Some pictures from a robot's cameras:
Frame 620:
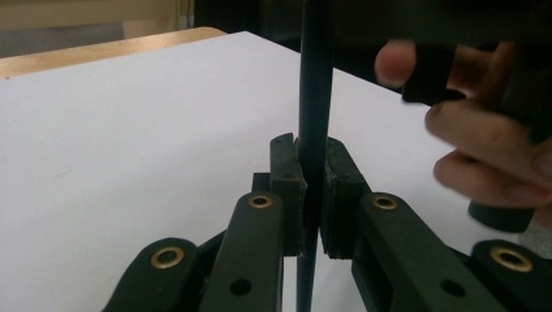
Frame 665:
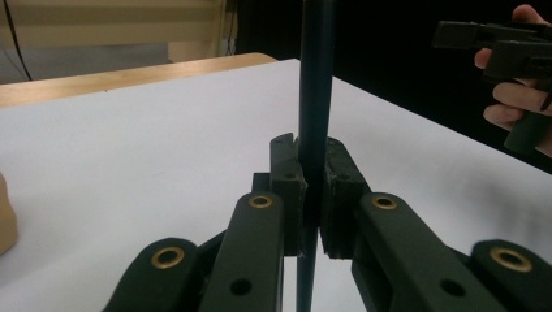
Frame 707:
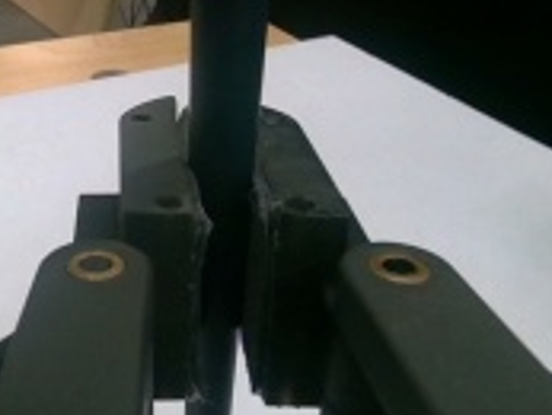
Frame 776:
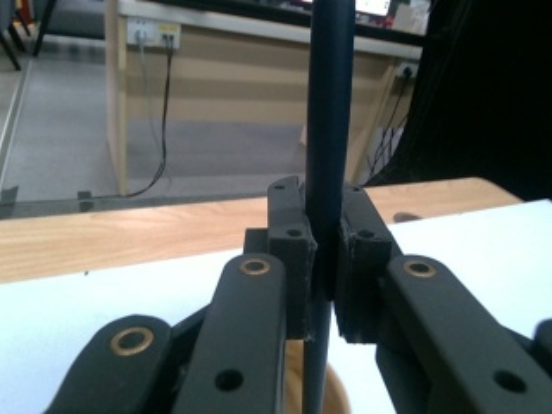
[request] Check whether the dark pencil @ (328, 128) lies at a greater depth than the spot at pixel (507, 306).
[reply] no
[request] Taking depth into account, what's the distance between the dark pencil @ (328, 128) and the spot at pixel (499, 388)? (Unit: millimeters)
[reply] approx. 55 mm
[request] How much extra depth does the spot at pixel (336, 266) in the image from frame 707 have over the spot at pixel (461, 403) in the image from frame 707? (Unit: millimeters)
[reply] approx. 21 mm
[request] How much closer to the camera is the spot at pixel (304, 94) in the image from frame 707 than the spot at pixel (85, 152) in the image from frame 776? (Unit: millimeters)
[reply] 1286 mm
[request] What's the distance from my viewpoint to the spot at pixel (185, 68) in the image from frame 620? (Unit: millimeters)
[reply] approx. 392 mm
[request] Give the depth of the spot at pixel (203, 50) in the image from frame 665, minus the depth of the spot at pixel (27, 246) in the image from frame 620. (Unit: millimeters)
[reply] 1750 mm
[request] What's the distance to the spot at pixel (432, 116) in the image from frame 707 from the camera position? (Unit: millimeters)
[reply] approx. 573 mm
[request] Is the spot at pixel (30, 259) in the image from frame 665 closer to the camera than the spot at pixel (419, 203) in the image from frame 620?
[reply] yes
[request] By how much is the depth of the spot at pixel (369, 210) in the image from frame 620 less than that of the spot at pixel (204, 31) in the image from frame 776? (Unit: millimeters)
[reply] 1251 mm
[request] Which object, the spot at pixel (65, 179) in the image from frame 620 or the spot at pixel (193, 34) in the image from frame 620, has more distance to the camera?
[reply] the spot at pixel (193, 34) in the image from frame 620
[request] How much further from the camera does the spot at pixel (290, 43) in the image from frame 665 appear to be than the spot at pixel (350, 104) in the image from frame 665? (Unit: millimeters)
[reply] approx. 916 mm
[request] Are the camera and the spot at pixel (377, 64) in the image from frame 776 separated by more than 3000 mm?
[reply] no
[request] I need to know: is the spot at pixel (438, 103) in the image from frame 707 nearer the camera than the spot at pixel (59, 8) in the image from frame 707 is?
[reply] yes
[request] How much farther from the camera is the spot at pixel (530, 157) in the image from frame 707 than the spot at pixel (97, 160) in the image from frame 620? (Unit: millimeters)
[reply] 328 mm
